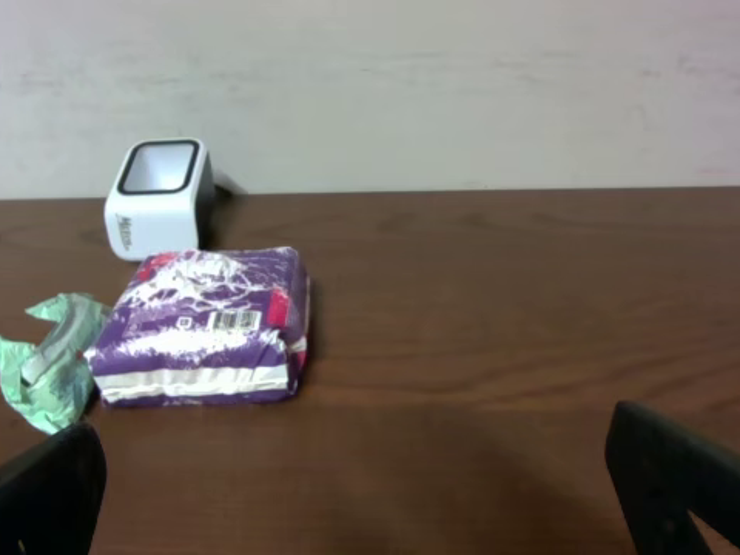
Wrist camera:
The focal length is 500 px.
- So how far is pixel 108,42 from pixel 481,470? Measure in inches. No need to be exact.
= 22
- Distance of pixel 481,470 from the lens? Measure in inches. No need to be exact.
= 11
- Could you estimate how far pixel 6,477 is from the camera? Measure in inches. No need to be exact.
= 3
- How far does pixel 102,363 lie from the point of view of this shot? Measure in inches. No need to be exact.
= 12
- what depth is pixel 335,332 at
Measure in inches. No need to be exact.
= 15
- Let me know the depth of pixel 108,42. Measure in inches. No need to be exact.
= 21
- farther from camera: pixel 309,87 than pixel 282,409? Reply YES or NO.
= YES.
